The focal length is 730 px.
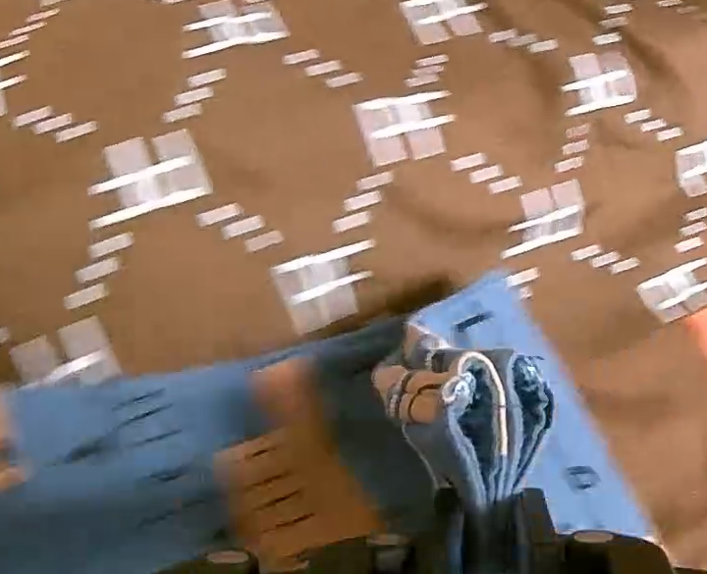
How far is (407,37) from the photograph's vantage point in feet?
0.935

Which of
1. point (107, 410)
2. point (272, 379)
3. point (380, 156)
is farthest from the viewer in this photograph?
point (380, 156)

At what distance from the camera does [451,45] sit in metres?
0.290

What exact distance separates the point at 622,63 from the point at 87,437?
265 millimetres

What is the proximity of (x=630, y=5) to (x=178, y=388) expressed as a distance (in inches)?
10.37

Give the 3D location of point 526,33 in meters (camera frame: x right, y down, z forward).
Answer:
(0.073, -0.113, 0.301)

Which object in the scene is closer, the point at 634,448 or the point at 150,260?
the point at 150,260

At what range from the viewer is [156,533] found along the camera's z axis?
0.189 metres

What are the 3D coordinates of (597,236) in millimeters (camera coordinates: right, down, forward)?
(103, -22, 296)

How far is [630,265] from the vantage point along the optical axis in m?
0.294

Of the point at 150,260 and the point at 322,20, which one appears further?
the point at 322,20

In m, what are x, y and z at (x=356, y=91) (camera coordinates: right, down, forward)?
(0.000, -0.072, 0.263)

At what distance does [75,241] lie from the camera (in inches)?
8.32

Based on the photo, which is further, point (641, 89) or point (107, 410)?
point (641, 89)

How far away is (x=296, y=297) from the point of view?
239 mm

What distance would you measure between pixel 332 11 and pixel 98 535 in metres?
0.209

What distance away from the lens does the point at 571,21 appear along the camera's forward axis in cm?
30.3

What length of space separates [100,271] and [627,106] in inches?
9.07

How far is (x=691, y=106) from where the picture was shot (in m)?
0.310

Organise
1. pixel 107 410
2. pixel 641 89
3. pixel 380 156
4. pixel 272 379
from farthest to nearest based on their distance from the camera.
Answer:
pixel 641 89, pixel 380 156, pixel 272 379, pixel 107 410

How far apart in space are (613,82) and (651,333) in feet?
0.372

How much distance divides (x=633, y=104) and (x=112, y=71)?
0.220m

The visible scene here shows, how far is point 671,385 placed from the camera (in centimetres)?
27.1
